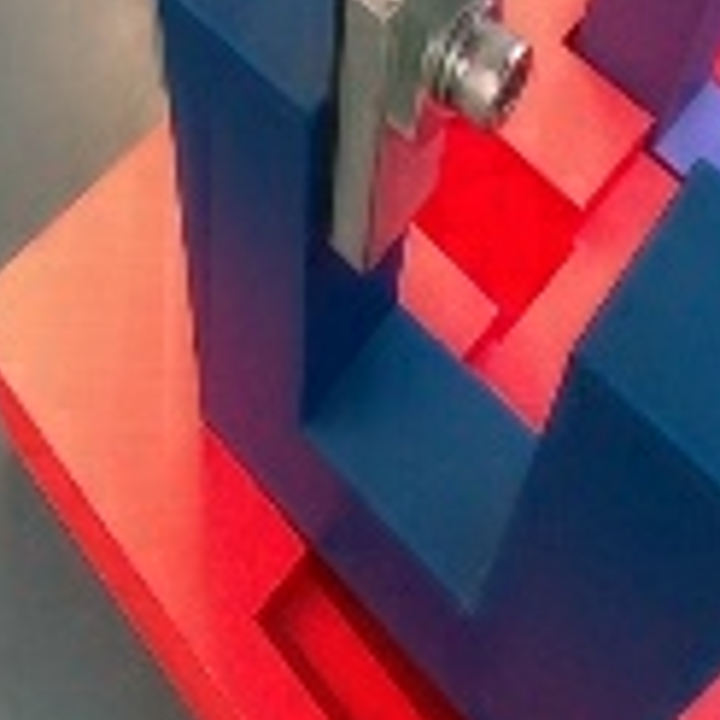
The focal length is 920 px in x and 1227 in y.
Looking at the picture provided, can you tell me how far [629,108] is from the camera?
0.262m

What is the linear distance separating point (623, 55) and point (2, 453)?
7.76 inches

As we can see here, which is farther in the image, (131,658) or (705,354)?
(131,658)

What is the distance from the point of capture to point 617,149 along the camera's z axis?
0.840ft

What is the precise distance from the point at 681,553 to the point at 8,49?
11.28 inches

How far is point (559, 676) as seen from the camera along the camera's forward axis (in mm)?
152

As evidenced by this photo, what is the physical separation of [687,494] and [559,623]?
0.129 feet

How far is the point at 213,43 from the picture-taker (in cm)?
13.0

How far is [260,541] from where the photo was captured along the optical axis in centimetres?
20.2

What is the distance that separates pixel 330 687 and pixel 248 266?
7.8 cm

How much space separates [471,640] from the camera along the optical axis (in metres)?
0.171

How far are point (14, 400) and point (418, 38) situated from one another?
0.144m

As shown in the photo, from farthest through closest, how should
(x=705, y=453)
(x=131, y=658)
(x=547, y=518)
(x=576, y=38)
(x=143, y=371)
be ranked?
(x=576, y=38) → (x=131, y=658) → (x=143, y=371) → (x=547, y=518) → (x=705, y=453)

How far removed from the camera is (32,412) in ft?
0.687

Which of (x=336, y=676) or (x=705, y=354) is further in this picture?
(x=336, y=676)

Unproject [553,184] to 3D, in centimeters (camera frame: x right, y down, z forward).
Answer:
(5.1, -3.5, 25.0)

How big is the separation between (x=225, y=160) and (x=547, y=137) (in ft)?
0.441

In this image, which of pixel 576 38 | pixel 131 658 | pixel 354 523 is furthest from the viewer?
pixel 576 38

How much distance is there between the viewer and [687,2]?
24.0 centimetres

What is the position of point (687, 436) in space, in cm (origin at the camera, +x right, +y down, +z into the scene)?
(3.6, 0.6, 10.8)

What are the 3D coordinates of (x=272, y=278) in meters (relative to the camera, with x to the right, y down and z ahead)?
(-0.015, -0.010, 0.154)

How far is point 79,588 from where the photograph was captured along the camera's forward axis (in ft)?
0.814

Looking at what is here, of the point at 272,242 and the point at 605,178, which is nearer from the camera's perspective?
the point at 272,242
